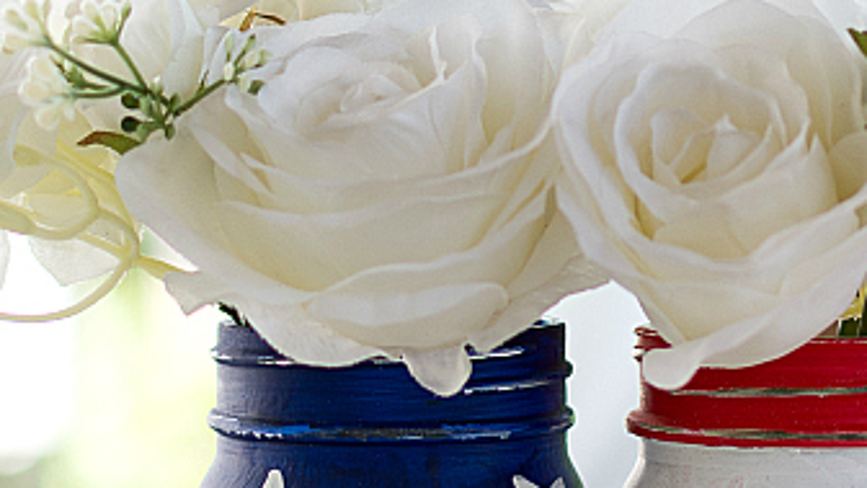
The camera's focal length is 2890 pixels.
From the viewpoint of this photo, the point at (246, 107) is 19.6 in away.
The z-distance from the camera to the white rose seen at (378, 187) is 19.4 in.
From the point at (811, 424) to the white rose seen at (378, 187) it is 3.7 in.
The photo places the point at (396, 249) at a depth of 19.5 in.
